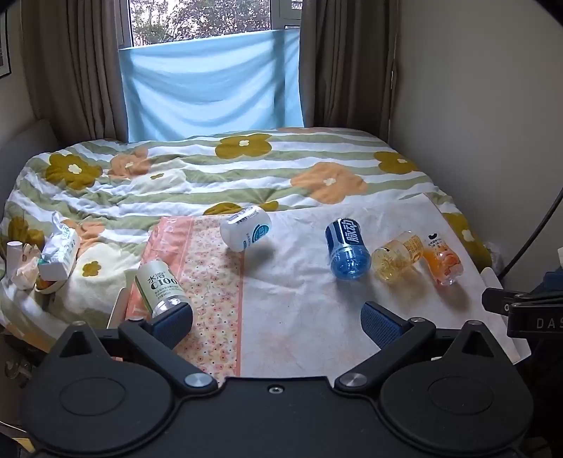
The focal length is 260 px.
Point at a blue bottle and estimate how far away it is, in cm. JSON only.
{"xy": [350, 260], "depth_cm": 38.3}
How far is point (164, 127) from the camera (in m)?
1.446
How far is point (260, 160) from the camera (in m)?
1.063
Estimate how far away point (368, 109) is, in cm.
136.7
